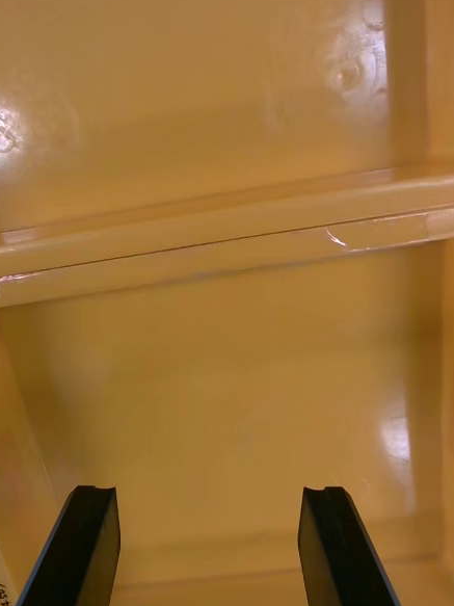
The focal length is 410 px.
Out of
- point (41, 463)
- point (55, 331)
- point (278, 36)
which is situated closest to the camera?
point (278, 36)

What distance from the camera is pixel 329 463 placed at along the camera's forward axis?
312 millimetres

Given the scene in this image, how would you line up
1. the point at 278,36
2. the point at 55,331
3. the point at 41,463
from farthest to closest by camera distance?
the point at 41,463, the point at 55,331, the point at 278,36

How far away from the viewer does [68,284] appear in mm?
204

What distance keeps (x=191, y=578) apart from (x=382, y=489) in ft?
0.574

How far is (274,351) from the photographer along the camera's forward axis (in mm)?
285

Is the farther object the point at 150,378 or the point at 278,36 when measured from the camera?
the point at 150,378

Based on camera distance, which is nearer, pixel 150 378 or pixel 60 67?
pixel 60 67

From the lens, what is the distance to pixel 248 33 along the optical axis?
9.01 inches

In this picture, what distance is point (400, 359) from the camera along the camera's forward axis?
11.37 inches

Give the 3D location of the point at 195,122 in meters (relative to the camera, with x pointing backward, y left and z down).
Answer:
(-0.242, 0.019, -0.108)

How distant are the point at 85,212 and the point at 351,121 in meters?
0.172

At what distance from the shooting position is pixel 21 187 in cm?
25.0

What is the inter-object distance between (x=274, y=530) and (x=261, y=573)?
45 mm

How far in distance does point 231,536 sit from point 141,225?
0.267 meters

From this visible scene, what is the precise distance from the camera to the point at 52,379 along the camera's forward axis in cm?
28.7

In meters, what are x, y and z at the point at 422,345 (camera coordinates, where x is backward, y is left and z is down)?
(-0.286, -0.134, 0.029)

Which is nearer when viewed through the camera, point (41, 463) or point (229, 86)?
point (229, 86)

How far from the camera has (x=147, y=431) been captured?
30.1 centimetres

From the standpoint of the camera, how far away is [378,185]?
0.196m

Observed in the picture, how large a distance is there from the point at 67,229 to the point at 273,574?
1.042ft

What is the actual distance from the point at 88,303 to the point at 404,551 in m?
0.320

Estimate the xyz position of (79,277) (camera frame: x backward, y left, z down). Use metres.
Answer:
(-0.203, 0.074, -0.013)
